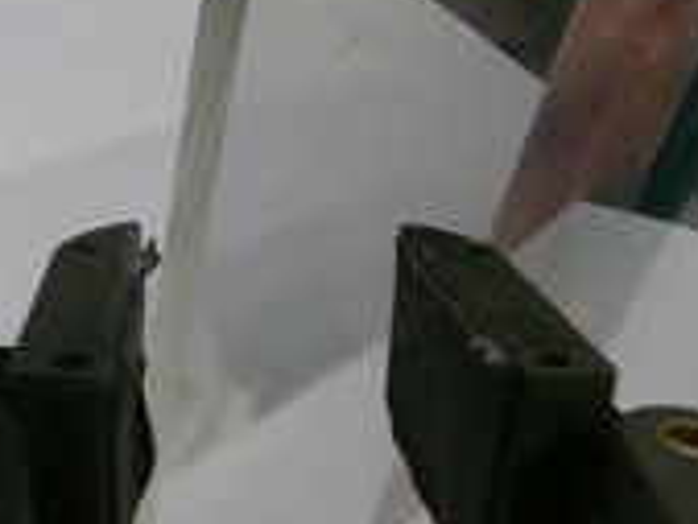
> I'd like the distance from the camera to the spot at (92, 47).
42.8cm
> Depth of the spot at (299, 117) from the viewer?
9.8cm
> What's the camera depth reading for the spot at (580, 410)?
7.8cm
> How far is the spot at (406, 138) from me, looking through this camera?
11.6cm
> Is the spot at (307, 208) or the spot at (92, 447) the nearer one?
The spot at (92, 447)
> how far the spot at (406, 138) from the spot at (299, 117)
2.2cm
> Estimate depth: the spot at (311, 142).
10.1cm
